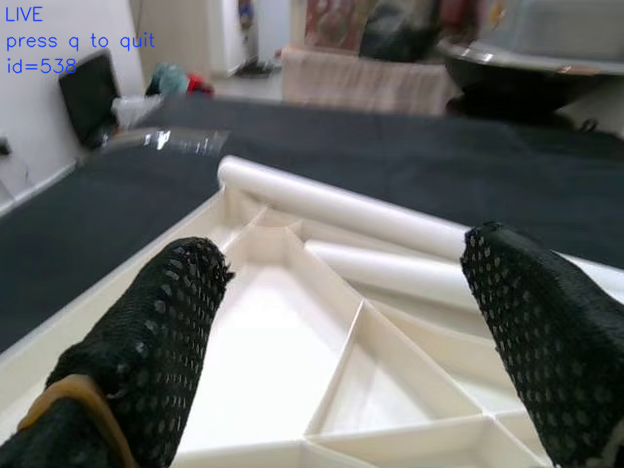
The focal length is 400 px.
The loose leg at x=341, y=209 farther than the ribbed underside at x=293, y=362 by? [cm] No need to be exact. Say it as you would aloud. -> Nine centimetres
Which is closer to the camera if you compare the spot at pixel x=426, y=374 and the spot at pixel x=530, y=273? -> The spot at pixel x=530, y=273
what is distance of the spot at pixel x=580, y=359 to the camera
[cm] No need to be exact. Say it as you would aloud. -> Six centimetres
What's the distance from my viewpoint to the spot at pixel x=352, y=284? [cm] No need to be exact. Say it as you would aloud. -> Twenty-eight centimetres
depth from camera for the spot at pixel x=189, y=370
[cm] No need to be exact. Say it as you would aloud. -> Eight centimetres
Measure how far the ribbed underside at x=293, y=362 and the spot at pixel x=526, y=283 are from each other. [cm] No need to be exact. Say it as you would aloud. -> Nineteen centimetres
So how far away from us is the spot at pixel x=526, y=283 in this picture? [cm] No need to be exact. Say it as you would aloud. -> Seven centimetres
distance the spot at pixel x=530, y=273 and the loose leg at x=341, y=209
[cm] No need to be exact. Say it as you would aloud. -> Twenty-six centimetres
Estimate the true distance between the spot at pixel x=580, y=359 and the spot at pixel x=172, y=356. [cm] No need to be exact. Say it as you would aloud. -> Seven centimetres
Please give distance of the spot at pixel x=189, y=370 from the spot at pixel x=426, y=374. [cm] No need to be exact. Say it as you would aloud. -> Eighteen centimetres
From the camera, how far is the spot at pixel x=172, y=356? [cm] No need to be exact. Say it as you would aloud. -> Seven centimetres
